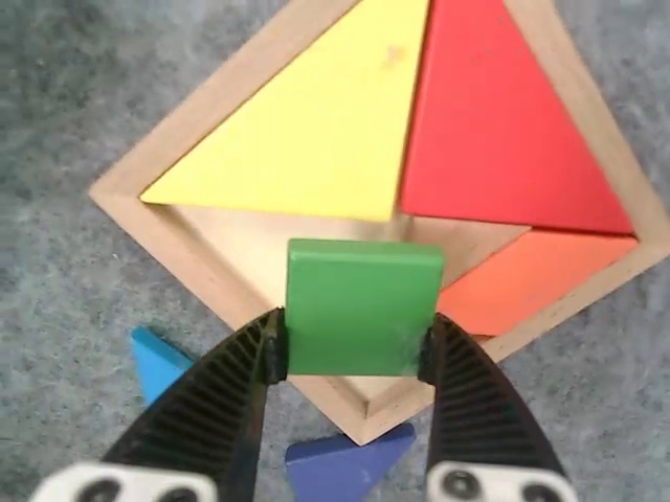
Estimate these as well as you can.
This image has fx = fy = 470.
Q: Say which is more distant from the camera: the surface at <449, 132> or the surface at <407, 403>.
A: surface at <407, 403>
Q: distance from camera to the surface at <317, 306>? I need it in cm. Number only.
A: 11.5
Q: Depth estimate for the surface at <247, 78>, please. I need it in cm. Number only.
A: 11.7
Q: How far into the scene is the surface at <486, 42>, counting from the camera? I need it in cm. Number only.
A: 11.7
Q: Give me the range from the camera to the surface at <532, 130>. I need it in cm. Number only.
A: 12.7
